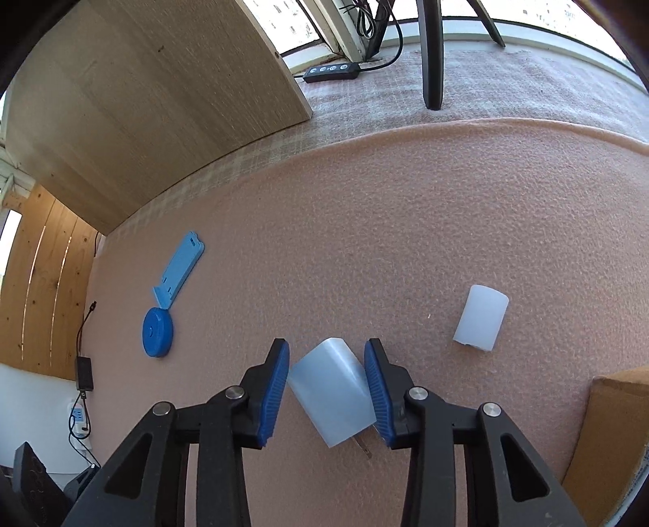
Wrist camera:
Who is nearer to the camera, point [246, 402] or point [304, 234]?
Point [246, 402]

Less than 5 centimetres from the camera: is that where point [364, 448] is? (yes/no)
No

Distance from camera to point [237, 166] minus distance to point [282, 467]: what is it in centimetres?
Approx. 9.8 centimetres

